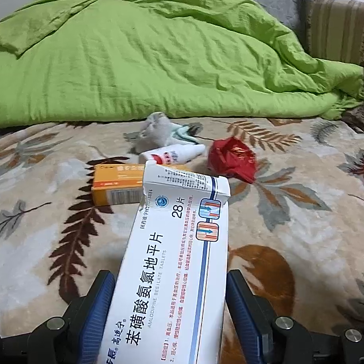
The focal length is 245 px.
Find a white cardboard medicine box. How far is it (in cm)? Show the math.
Position in the image: (172, 285)
Edge pixels: (115, 278), (225, 301)
Span in pixels = √((225 - 115)² + (301 - 278)²) = 112 px
Actual span ≈ 5.1 cm
Depth = focal length · actual span / span in pixels = 245 · 5.1 / 112 = 11.2 cm
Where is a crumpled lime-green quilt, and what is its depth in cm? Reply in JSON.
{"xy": [132, 58], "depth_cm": 46.4}
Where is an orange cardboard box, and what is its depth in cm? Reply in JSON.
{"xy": [118, 184], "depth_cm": 24.2}
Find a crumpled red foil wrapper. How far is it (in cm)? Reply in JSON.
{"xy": [232, 158], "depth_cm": 28.6}
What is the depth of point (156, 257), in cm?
11.6
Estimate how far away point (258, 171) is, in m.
0.32
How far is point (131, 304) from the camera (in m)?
0.10
